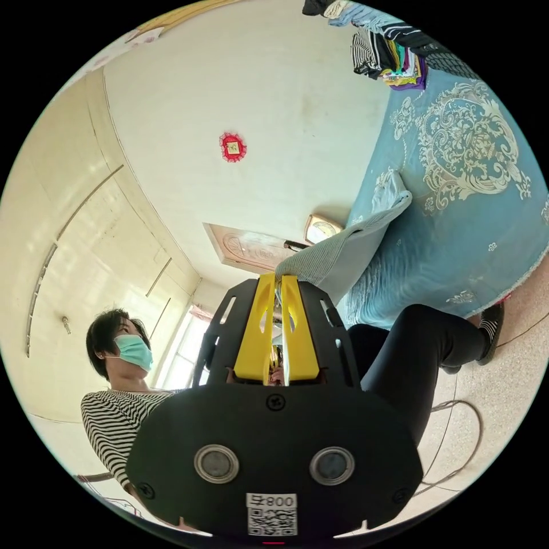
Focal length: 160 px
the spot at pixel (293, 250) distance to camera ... 221 centimetres
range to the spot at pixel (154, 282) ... 271 centimetres
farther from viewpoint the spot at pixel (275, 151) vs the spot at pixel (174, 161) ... the spot at pixel (174, 161)
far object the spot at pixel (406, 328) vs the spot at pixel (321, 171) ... the spot at pixel (321, 171)
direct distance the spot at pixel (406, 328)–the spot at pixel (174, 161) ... 228 centimetres
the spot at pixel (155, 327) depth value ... 298 centimetres
